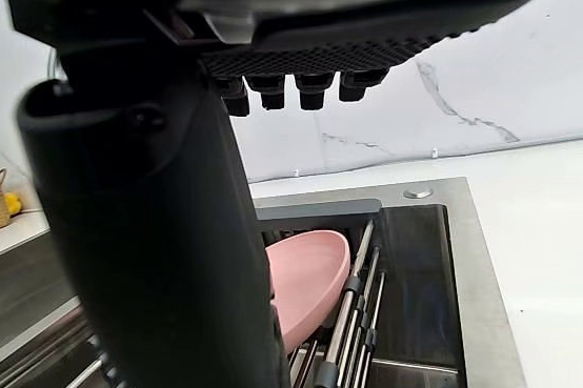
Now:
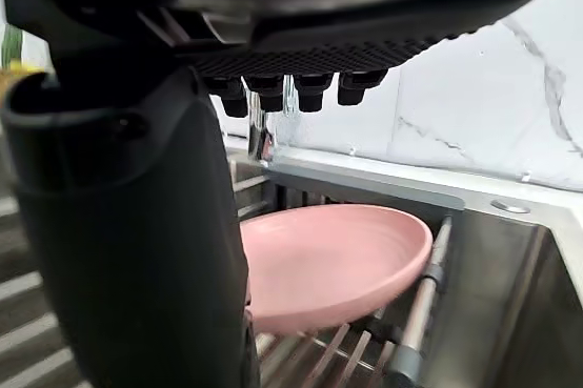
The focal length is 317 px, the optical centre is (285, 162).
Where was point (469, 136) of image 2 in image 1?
[381, 133]
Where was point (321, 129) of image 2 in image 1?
[266, 161]
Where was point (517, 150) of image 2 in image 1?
[421, 134]
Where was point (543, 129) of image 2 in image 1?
[433, 112]
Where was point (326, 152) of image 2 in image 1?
[276, 181]
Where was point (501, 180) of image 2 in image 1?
[418, 161]
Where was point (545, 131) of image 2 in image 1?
[435, 113]
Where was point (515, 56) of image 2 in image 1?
hidden
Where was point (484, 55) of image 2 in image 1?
hidden
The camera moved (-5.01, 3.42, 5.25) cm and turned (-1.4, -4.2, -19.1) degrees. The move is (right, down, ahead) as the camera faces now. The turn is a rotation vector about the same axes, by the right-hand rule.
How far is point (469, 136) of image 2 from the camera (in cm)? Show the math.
In image 1: (381, 133)
Lens distortion: small
Corrected for the turn = (381, 133) rotated by (1.4, 4.2, 19.1) degrees = (412, 162)
Parallax in x = 412 − 469 = -57 px
Pixels from centre = 412 − 285 = 127 px
Depth = (focal length × move right − pixels from centre × move ahead) / parallax = (317 × (-5.01) − 127 × 5.25) / (-57) = (-1588.17 − 666.75) / (-57) = -2254.92 / (-57) = 39.6 cm
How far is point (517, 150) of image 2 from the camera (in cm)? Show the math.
In image 1: (421, 134)
Lens distortion: small
Corrected for the turn = (421, 134) rotated by (1.4, 4.2, 19.1) degrees = (452, 177)
Parallax in x = 452 − 517 = -65 px
Pixels from centre = 452 − 285 = 167 px
Depth = (focal length × move right − pixels from centre × move ahead) / parallax = (317 × (-5.01) − 167 × 5.25) / (-65) = (-1588.17 − 876.75) / (-65) = -2464.92 / (-65) = 37.9 cm
